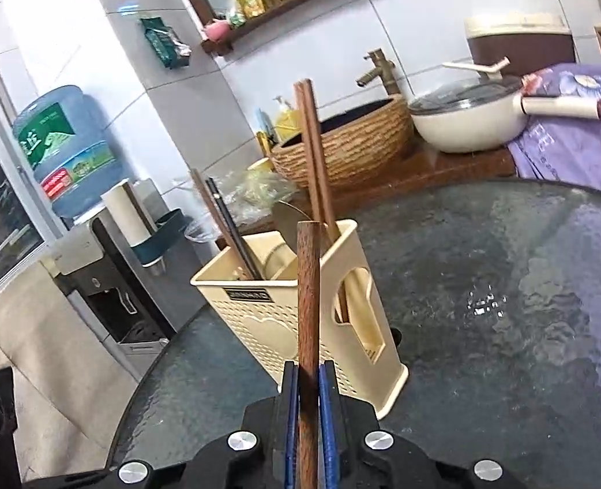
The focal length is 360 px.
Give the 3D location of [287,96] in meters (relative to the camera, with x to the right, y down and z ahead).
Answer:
(-0.046, -0.521, 1.172)

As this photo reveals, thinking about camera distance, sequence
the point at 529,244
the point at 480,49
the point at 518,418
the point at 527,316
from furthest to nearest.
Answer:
the point at 480,49
the point at 529,244
the point at 527,316
the point at 518,418

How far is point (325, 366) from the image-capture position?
0.12 metres

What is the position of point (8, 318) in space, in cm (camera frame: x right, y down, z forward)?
(-90.4, 19.9, 80.2)

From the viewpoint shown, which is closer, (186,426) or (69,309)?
(186,426)

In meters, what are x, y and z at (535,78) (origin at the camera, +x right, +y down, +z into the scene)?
(0.530, -0.397, 0.618)

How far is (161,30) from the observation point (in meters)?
0.90

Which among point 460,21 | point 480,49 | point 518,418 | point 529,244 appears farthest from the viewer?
point 460,21

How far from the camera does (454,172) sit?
2.182ft

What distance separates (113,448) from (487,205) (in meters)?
0.66

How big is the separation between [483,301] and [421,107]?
20.71 inches

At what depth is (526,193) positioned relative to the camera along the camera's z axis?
0.47 m

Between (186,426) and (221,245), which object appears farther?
(221,245)

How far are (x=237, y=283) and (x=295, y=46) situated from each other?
42.20 inches

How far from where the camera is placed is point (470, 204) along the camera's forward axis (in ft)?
1.70

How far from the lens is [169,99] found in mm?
953

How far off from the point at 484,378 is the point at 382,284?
0.21 m

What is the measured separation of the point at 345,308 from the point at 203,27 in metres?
1.23

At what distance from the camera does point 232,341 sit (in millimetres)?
491

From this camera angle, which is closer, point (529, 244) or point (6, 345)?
point (529, 244)

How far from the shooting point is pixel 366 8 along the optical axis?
926 millimetres

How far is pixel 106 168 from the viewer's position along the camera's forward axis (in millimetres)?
929

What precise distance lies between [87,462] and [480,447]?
4.007 feet
